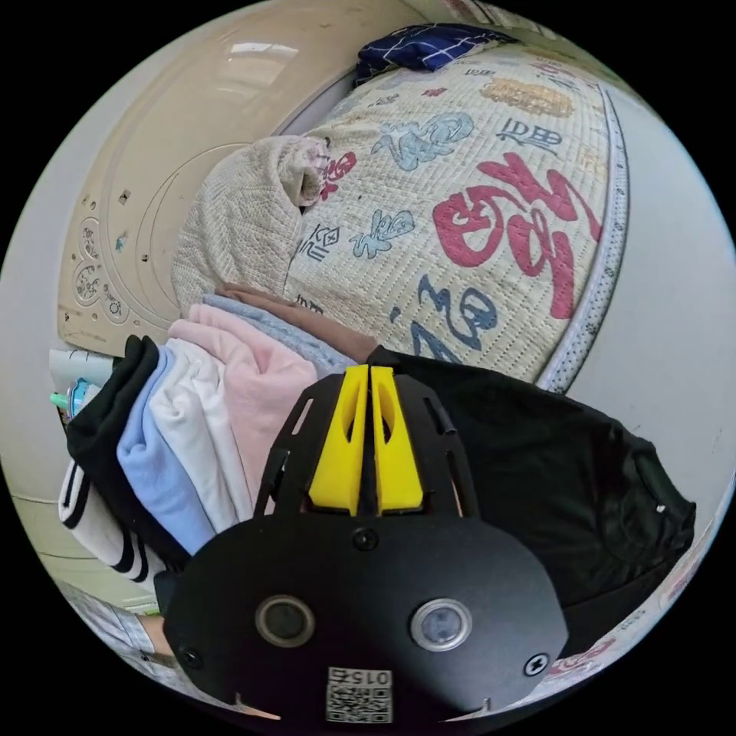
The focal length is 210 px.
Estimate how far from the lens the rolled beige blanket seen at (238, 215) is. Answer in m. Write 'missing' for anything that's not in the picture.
Approximately 0.394 m.

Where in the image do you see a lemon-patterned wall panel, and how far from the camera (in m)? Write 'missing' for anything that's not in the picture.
missing

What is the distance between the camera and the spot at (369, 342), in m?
Approximately 0.326 m.

